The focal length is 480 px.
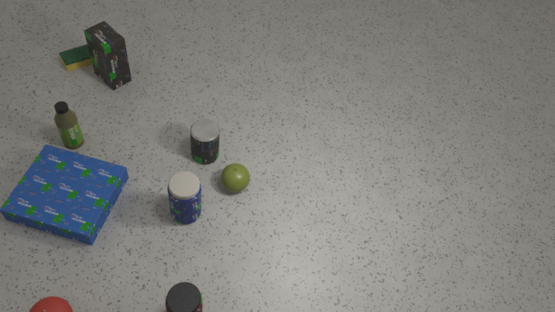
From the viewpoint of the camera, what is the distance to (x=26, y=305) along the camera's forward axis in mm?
1007

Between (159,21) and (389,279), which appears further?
(159,21)

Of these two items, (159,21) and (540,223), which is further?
(159,21)

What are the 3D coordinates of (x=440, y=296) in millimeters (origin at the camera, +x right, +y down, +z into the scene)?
(388, 335, 1136)

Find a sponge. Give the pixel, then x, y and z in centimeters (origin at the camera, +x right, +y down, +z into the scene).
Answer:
(76,57), at (-58.9, -28.8, 139.7)

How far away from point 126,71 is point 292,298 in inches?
31.05

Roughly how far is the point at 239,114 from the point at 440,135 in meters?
0.607

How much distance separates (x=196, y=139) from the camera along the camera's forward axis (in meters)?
1.186

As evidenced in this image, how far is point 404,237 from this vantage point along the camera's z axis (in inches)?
47.93

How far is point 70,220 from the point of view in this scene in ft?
3.535

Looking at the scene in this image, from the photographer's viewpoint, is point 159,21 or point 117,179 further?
point 159,21

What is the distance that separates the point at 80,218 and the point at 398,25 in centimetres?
125.8

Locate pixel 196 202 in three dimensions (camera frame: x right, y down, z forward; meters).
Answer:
(-0.186, 0.106, 1.097)

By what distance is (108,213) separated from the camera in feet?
3.751

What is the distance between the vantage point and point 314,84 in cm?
149.8

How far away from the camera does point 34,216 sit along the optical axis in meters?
1.072

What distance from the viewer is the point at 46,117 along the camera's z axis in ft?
4.256

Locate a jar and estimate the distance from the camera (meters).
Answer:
[184,197], 1.060 meters

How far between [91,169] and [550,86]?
149.4cm

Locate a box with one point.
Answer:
(65, 194)

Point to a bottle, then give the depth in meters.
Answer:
[68,126], 1.175 meters
